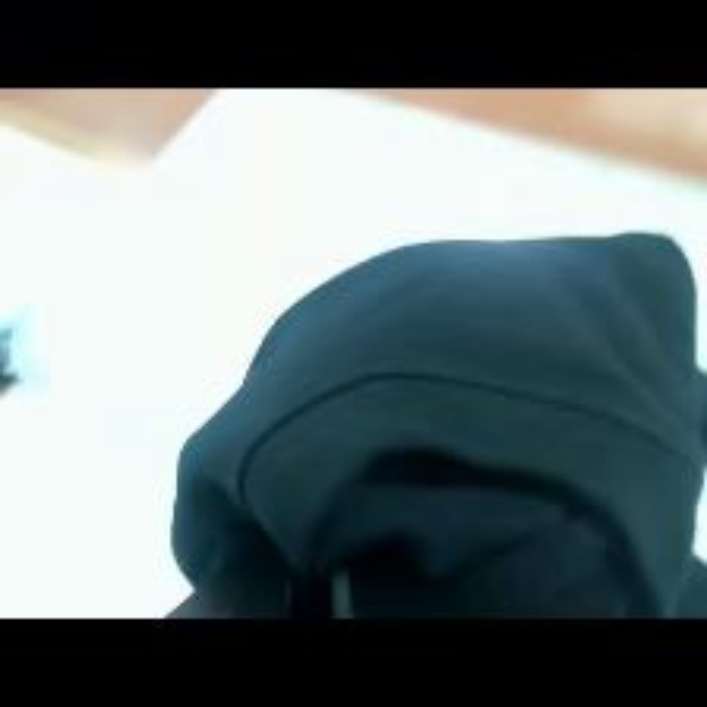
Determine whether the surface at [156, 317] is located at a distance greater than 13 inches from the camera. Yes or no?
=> yes
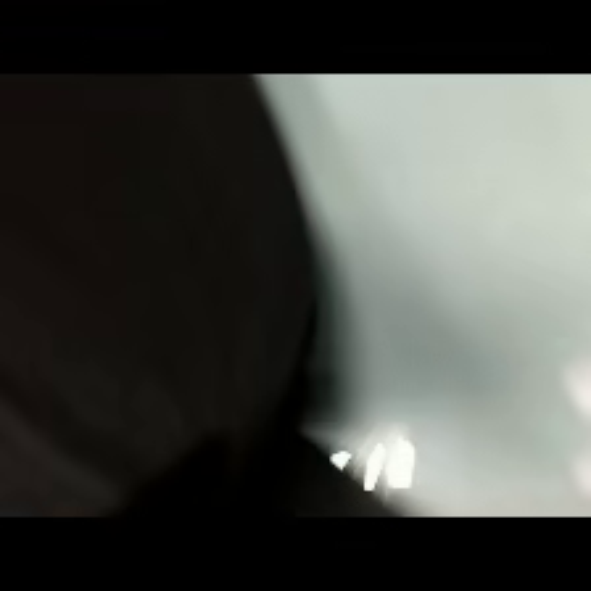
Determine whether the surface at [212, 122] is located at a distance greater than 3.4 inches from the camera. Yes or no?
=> yes
